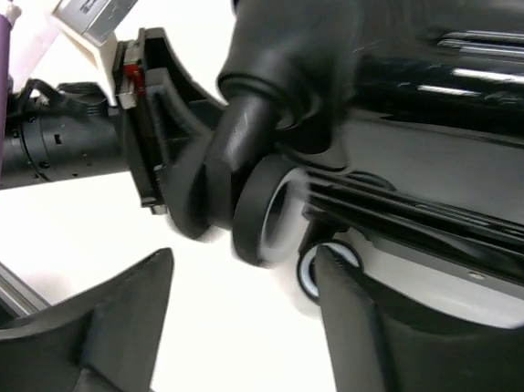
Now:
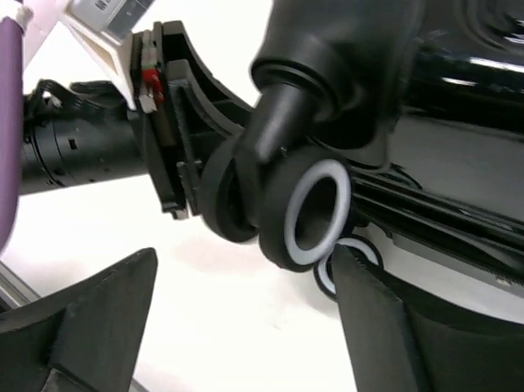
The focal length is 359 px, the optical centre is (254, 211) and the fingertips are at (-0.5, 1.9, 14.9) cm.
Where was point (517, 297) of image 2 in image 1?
[492, 290]
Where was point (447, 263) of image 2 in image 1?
[425, 261]
